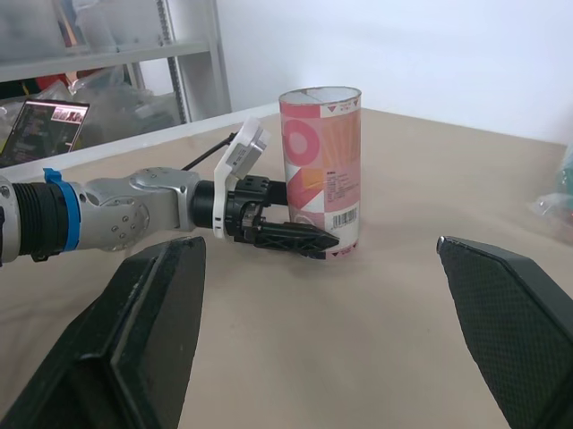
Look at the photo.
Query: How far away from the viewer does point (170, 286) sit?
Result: 6.9 centimetres
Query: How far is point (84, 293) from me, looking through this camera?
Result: 31.6 centimetres
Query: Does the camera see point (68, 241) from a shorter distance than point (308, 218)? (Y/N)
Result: Y
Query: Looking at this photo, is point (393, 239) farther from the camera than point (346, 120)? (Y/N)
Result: Y
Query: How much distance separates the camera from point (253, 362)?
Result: 23.8 centimetres
